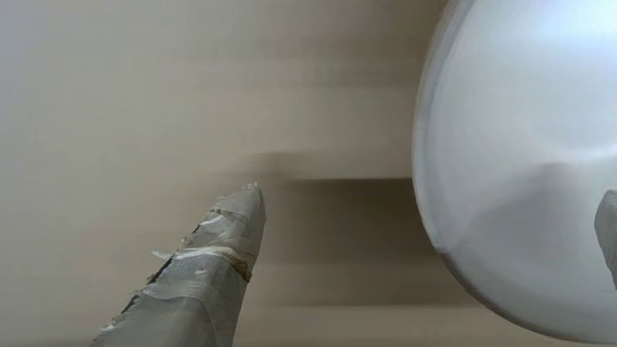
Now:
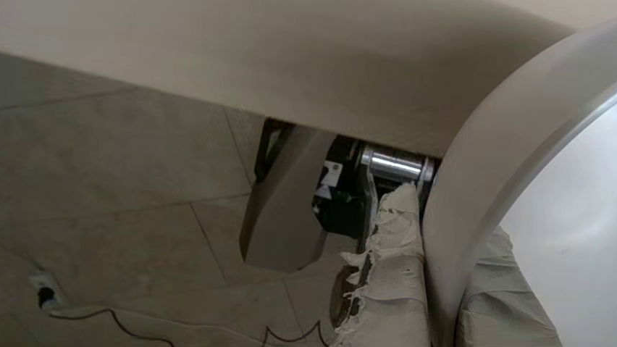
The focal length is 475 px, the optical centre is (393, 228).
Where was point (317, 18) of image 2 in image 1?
[283, 299]
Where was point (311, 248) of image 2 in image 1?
hidden
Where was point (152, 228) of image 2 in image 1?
hidden
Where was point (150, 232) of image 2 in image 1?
hidden
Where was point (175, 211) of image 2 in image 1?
hidden
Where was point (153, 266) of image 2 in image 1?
out of view
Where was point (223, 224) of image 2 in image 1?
hidden
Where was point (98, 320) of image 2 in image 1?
out of view
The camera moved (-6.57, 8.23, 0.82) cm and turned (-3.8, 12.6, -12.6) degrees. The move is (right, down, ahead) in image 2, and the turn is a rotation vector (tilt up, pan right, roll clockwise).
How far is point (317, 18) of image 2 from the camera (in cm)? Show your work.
Same point in image 1: (283, 299)
Lens distortion: small
With the camera's turn undone = (283, 299) rotated by (3.8, -12.6, 12.6) degrees = (156, 232)
Disparity in y = 232 − 18 = 214 px
Pixels from centre = 232 − 228 = 4 px
Depth = (focal length × move down − pixels from centre × move ahead) ÷ disparity = (475 × 8.23 − 4 × 0.82) ÷ 214 = (3909.25 − 3.28) ÷ 214 = 3905.97 ÷ 214 = 18.3 cm
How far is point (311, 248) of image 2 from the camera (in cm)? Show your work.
Same point in image 1: hidden, so can't triangulate
Estimated depth ≈ 111.3 cm
